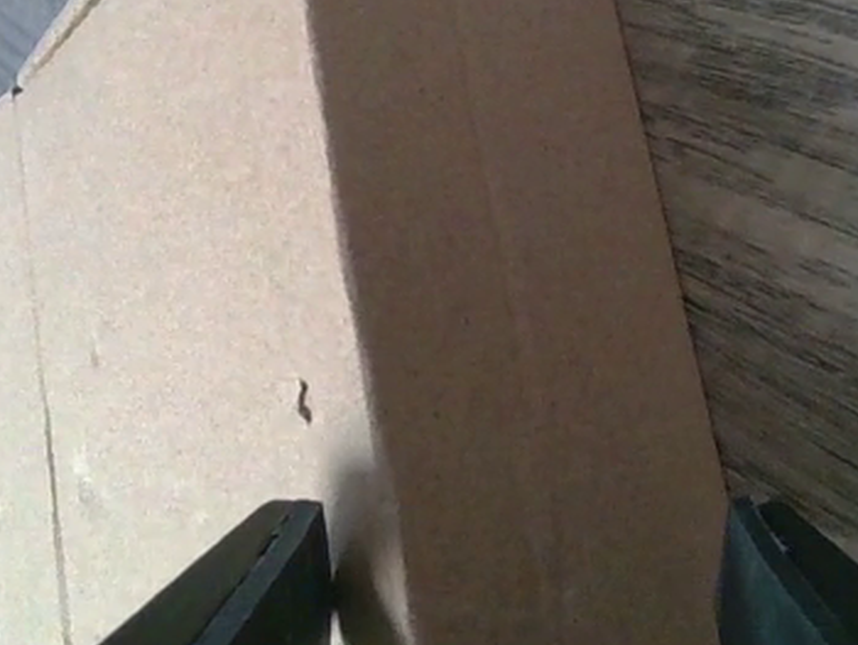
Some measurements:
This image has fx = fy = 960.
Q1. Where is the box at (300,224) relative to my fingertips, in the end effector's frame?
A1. Left: 2.4 cm, then up: 2.8 cm, then forward: 1.7 cm.

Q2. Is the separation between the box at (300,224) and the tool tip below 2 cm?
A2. No.

